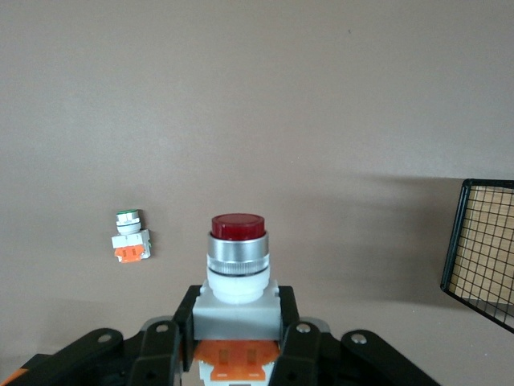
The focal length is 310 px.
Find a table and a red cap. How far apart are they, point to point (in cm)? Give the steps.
Table: pixel (337, 310), depth ≈ 42.7 cm
Red cap: pixel (238, 226), depth ≈ 12.9 cm
Gap across the image ≈ 18.5 cm
Depth gap = 42.7 − 12.9 = 29.8 cm
Total distance = √(gap across the image² + depth gap²) = √(18.5² + 29.8²) = 35.1 cm
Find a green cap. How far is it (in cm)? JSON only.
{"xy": [129, 238], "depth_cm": 38.1}
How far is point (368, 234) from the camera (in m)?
0.418
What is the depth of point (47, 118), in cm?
38.9
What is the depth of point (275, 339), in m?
0.134
